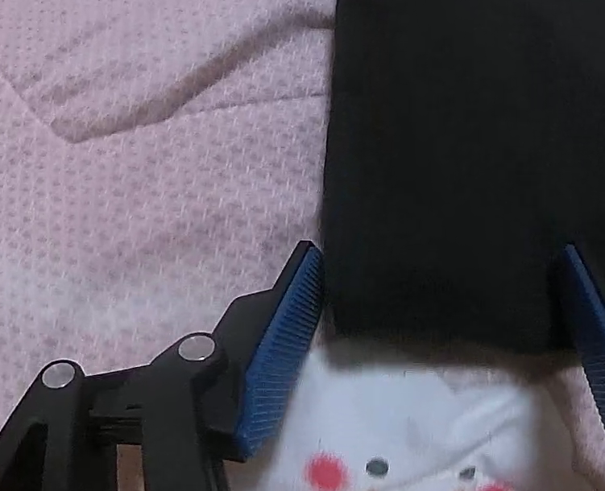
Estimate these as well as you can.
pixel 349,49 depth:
13.7 centimetres
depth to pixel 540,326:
11.2 centimetres
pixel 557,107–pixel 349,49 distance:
6.4 centimetres
